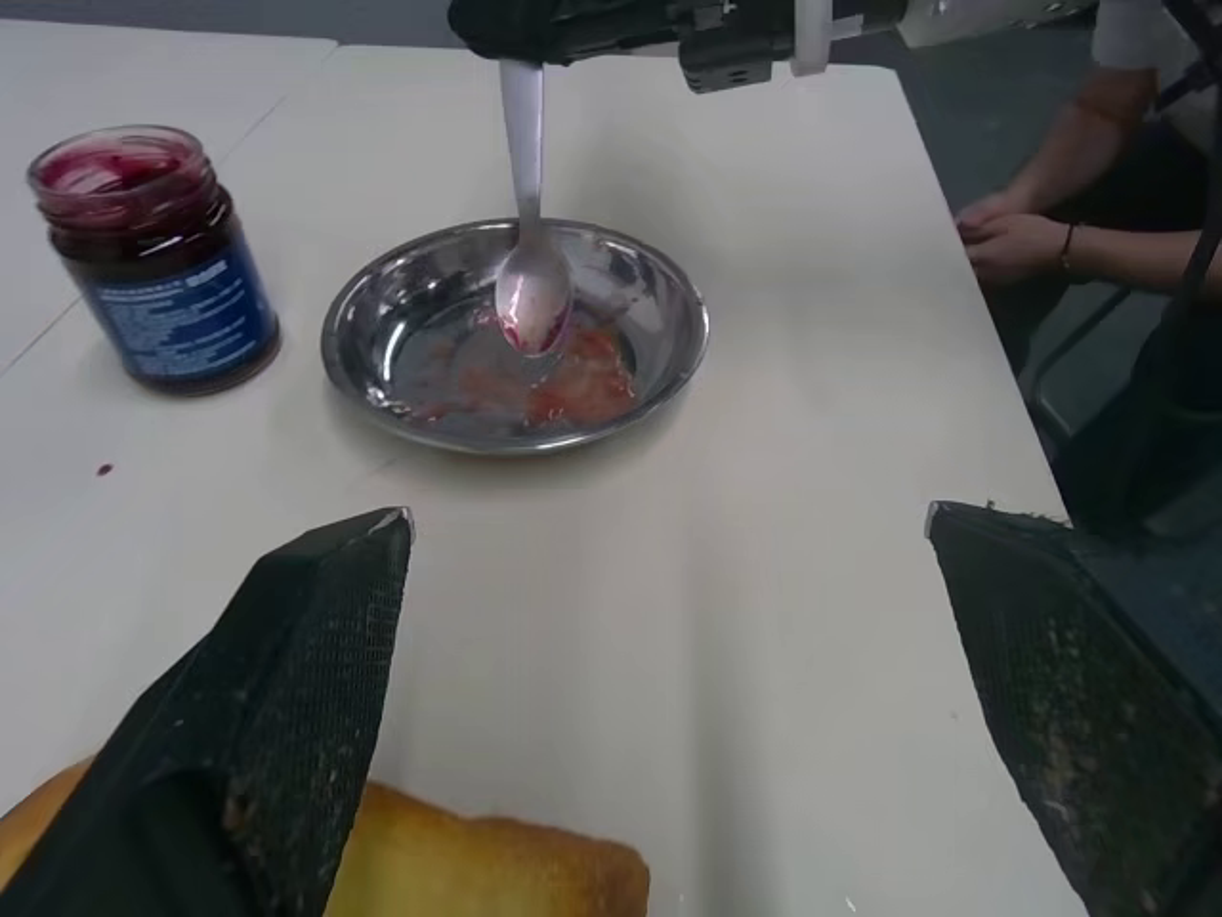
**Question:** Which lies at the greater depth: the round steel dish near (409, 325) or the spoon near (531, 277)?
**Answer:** round steel dish

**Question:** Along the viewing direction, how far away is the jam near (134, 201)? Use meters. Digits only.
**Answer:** 0.227

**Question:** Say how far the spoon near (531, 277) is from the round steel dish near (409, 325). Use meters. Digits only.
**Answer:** 0.069

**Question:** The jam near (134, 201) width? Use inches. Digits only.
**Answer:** 2.1

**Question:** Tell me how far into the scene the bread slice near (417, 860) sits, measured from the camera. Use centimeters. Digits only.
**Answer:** 15.3

